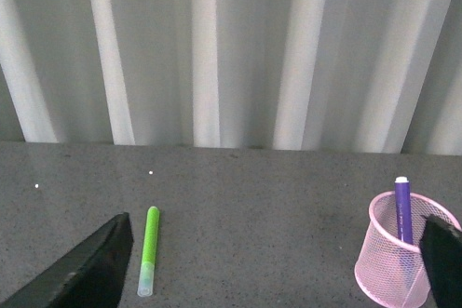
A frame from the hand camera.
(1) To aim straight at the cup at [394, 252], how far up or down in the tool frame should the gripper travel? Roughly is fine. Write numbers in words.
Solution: Down twenty centimetres.
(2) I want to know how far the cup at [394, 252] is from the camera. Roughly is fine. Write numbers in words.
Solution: Thirty-six centimetres.
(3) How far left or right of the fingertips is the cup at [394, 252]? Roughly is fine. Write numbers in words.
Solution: Right fourteen centimetres.
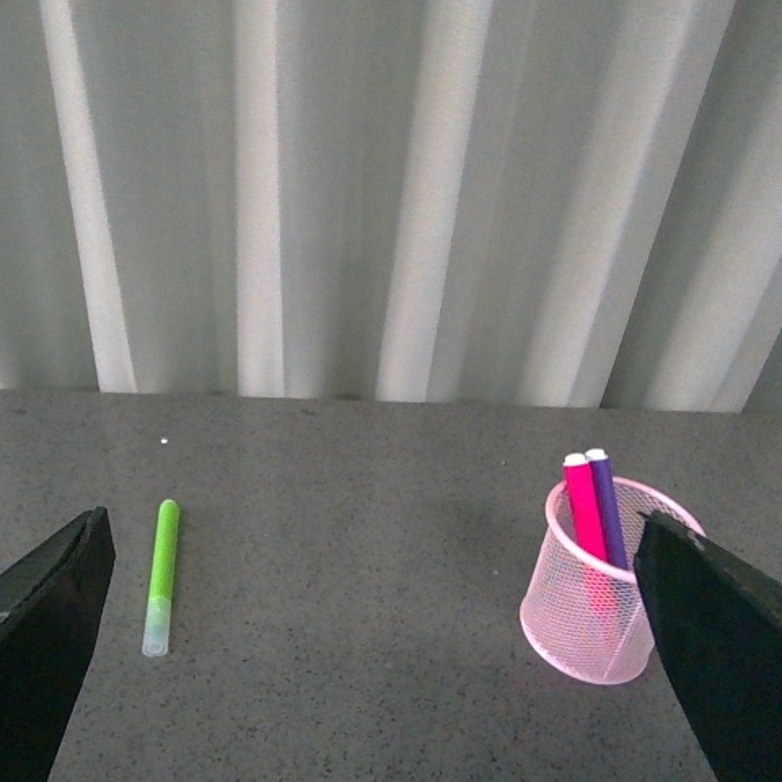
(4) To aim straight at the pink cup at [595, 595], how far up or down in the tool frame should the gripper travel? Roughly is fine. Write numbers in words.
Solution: Down twenty-one centimetres.
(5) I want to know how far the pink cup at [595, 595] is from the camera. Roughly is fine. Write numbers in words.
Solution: Thirty-six centimetres.
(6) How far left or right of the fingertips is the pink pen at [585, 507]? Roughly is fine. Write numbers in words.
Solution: Right fifteen centimetres.
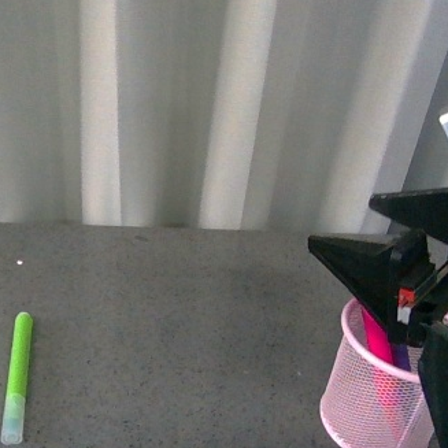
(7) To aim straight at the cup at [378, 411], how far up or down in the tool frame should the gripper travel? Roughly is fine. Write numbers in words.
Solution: Down twenty-two centimetres.
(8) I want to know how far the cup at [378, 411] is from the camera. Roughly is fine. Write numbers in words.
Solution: Thirty-seven centimetres.
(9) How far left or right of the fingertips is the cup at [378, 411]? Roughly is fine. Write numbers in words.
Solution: Right fifteen centimetres.
